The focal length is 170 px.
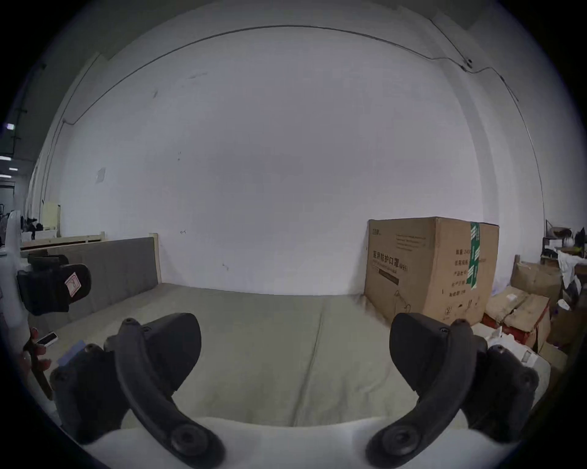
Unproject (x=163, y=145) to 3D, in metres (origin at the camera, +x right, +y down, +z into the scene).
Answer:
(-1.067, -0.732, 1.034)

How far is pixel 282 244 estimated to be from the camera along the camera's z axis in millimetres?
1066

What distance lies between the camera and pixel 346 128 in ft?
3.283

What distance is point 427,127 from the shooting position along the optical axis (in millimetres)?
951

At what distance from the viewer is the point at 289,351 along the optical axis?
521 millimetres

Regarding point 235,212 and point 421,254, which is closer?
point 421,254

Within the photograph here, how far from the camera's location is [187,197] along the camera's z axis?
1056 mm

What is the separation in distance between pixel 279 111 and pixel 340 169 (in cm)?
58.6

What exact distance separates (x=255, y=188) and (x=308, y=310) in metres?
0.783

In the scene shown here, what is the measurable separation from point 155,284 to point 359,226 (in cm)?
150.6

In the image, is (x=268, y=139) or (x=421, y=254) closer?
(x=421, y=254)

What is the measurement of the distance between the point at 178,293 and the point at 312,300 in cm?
86.5

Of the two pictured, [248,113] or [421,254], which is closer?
[421,254]

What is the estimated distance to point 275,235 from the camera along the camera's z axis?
106.4 cm

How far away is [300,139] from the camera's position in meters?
1.019

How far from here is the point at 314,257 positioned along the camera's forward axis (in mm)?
1067

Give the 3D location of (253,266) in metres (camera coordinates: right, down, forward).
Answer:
(-0.251, 0.204, 1.073)

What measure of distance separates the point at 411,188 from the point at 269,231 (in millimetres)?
1024

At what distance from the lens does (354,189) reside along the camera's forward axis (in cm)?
103.5

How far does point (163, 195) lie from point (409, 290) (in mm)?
1618

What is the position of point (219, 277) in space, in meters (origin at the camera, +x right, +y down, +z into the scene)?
(-0.497, 0.285, 1.078)
